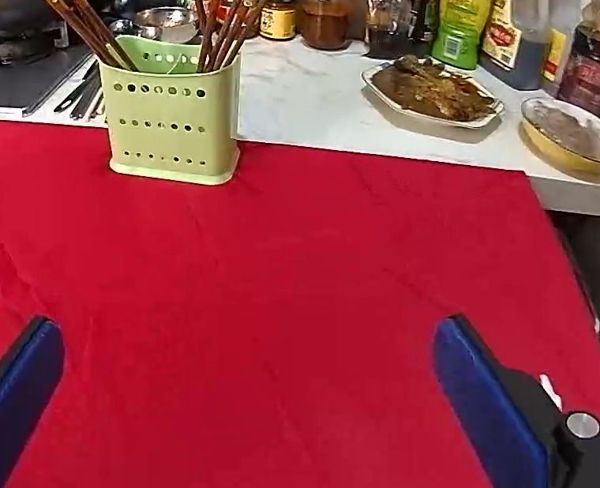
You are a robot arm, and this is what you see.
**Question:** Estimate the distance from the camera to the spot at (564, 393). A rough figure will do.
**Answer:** around 36 centimetres

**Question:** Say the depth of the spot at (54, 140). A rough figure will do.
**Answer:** around 55 centimetres

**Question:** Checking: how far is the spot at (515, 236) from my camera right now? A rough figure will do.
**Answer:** around 50 centimetres

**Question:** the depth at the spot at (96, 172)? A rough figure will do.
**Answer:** around 51 centimetres

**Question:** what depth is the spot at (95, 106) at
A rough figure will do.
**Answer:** around 62 centimetres

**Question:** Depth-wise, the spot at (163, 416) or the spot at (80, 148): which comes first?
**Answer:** the spot at (163, 416)

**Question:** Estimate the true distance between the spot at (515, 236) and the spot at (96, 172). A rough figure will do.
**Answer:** around 47 centimetres

